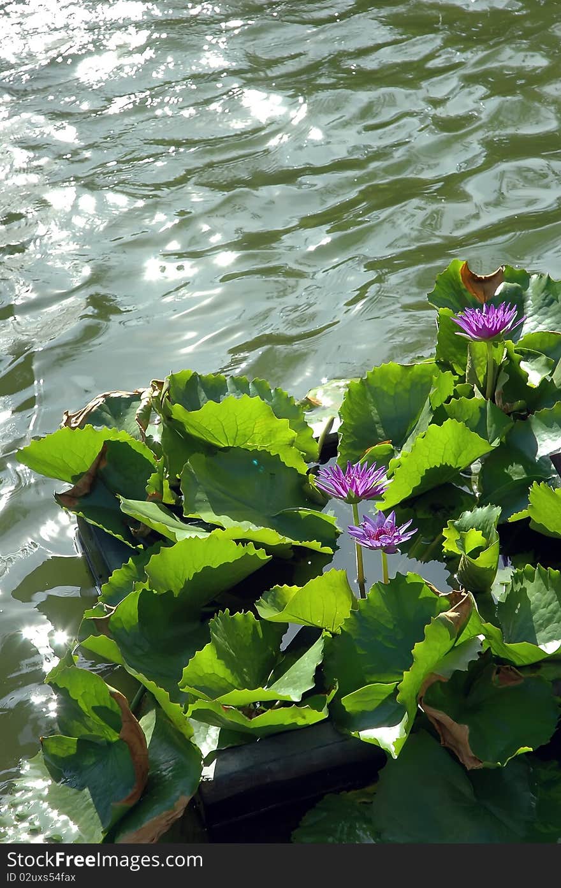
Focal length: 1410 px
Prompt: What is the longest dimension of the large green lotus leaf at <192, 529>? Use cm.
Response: 33.7 cm.

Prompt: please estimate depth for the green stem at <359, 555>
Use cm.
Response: 218.8 cm.

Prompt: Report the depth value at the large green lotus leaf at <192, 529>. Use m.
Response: 2.266 m.

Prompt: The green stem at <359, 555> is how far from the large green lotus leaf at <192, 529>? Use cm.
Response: 27.8 cm.

